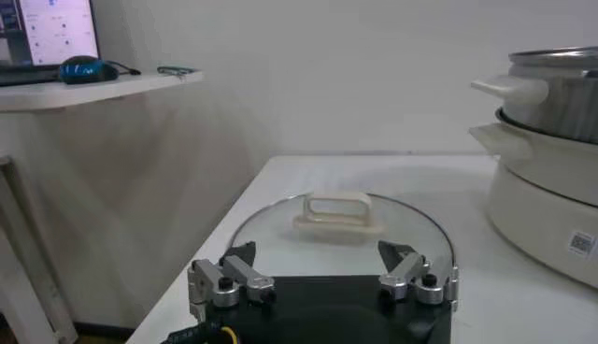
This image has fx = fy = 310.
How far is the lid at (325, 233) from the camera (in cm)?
42.3
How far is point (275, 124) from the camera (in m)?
0.74
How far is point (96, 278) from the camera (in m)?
1.04
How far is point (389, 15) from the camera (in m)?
0.61
